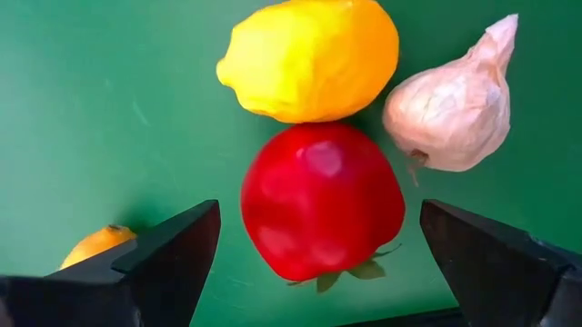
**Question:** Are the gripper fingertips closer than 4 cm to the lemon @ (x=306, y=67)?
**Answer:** no

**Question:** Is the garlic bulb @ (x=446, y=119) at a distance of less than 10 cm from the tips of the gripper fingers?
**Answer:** yes

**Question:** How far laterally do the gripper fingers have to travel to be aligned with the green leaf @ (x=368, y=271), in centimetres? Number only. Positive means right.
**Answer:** 3.8

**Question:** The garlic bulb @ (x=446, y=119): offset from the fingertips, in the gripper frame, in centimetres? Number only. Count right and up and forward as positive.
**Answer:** 4.6, 3.5, 1.1

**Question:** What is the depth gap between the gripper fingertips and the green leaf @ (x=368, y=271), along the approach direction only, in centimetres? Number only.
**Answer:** 5.8

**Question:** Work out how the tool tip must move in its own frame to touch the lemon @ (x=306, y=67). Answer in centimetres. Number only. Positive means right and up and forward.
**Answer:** -0.6, 5.3, 0.8

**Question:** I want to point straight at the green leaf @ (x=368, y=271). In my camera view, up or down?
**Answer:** down

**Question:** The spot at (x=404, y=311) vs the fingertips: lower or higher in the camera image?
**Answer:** lower

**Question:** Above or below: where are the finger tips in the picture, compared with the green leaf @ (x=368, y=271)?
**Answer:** above

